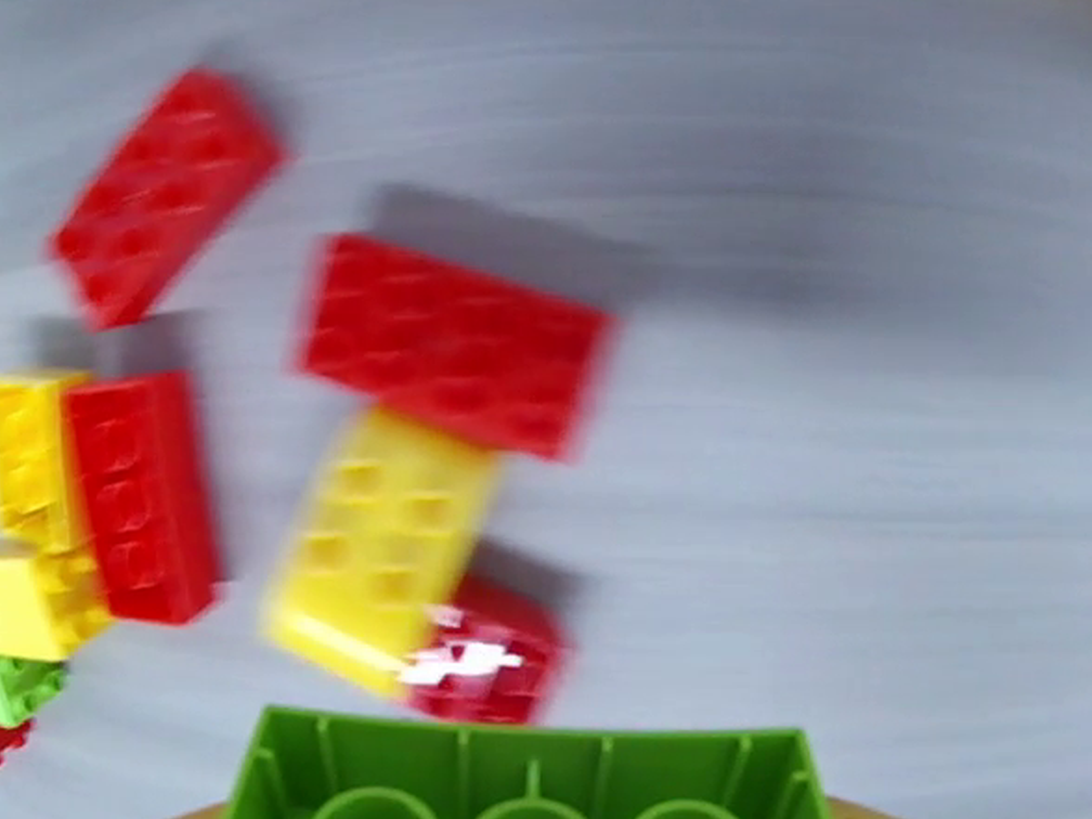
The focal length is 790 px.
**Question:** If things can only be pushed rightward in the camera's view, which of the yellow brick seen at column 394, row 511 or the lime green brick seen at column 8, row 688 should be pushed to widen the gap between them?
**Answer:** the yellow brick

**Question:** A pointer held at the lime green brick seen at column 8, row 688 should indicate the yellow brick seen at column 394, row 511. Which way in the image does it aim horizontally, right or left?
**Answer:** right

